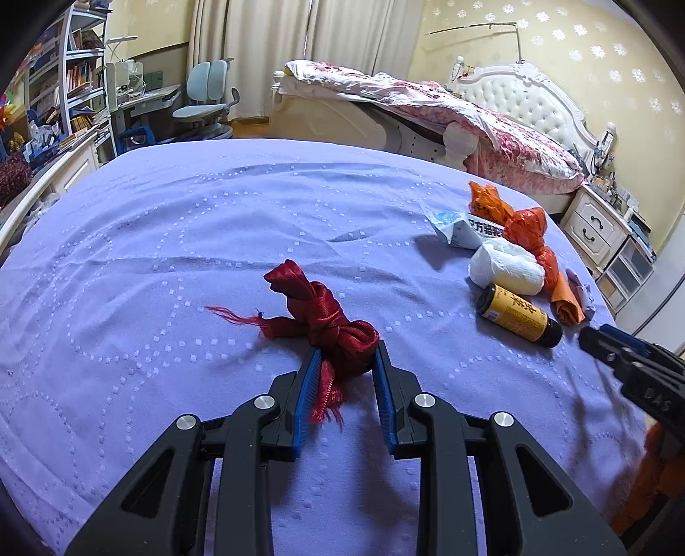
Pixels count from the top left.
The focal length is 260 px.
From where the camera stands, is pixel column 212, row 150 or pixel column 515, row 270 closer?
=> Pixel column 515, row 270
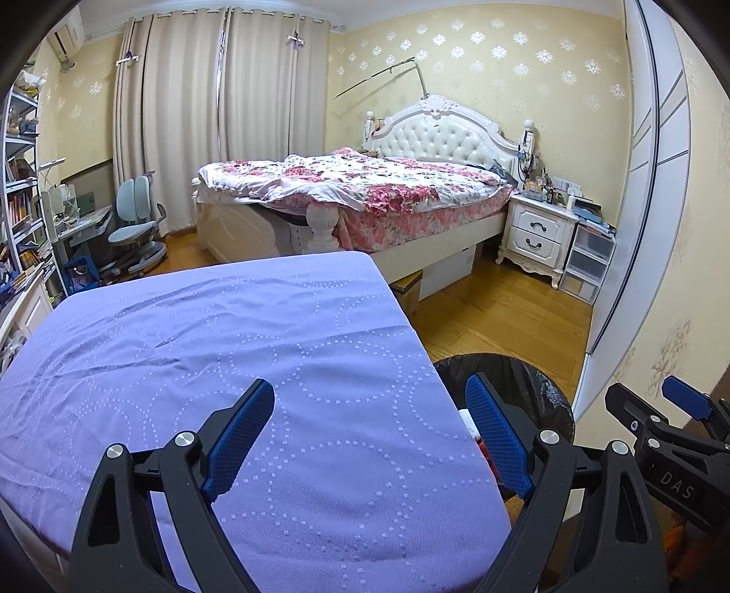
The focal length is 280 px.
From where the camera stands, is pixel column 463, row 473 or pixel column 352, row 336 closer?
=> Pixel column 463, row 473
